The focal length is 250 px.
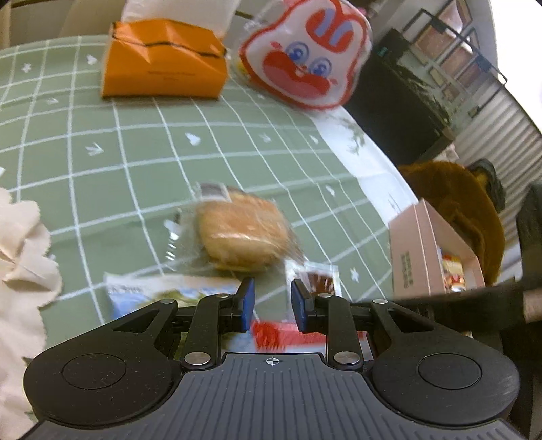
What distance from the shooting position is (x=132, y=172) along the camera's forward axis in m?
0.188

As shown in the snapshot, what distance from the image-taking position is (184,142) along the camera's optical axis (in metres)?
0.234

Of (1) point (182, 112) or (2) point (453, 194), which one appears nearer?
(1) point (182, 112)

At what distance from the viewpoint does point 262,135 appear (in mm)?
306

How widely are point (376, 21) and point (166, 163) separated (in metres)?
2.407

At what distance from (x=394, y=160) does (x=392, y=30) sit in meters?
1.198

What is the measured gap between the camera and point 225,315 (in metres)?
0.094

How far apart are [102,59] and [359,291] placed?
1.444 ft

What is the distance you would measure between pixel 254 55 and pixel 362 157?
25.4 centimetres

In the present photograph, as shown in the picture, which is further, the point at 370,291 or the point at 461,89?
the point at 461,89

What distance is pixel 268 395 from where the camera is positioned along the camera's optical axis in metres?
0.048

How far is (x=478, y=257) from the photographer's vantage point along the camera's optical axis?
544 mm

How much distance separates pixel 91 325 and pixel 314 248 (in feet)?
0.658

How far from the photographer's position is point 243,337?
0.463ft

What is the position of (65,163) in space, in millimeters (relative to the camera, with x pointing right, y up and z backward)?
(-171, 50, -155)

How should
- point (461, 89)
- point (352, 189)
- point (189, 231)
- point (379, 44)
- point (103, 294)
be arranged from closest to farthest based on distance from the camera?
point (103, 294)
point (189, 231)
point (352, 189)
point (461, 89)
point (379, 44)

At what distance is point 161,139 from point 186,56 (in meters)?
0.107

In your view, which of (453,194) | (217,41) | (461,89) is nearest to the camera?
(217,41)

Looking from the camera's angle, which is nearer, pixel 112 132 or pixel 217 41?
pixel 112 132

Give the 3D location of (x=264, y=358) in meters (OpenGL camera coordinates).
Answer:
(-0.002, -0.036, -0.062)

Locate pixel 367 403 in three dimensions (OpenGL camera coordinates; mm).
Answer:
(21, -40, -43)

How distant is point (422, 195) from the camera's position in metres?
0.698

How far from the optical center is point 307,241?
0.802 ft
